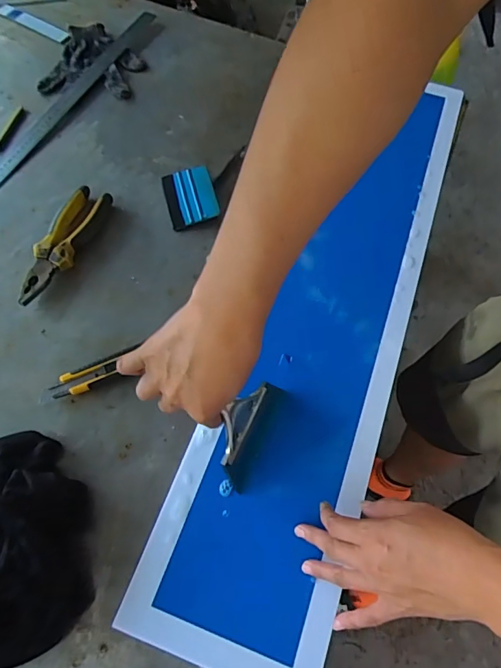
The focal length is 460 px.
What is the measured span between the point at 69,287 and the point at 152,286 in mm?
106

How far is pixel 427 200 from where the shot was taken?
665 millimetres

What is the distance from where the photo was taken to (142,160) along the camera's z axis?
0.691m

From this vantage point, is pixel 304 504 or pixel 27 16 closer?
pixel 304 504

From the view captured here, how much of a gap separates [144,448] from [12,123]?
55.3cm

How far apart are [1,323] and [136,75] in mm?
480

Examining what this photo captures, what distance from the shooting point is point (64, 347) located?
55.9 centimetres

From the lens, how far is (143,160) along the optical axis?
0.691 meters

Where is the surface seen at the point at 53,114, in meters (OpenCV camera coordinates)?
(-0.308, -0.344, 0.714)

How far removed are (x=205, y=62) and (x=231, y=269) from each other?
63.4 cm

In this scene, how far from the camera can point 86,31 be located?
775 millimetres

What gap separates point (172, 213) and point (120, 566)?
448mm

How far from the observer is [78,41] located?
2.540 ft

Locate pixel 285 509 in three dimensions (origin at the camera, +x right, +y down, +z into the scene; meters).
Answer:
(0.038, 0.189, 0.489)

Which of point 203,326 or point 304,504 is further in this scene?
point 304,504

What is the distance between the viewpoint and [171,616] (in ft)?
1.446

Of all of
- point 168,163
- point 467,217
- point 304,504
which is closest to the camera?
point 304,504

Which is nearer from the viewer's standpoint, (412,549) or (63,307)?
(412,549)

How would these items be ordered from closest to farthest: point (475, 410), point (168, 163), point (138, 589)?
point (138, 589) → point (475, 410) → point (168, 163)

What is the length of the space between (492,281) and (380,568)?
1.358 metres

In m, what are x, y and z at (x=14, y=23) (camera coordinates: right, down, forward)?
(-0.417, -0.547, 0.803)

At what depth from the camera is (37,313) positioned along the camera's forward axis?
575mm

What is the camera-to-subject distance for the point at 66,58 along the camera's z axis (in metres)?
0.763
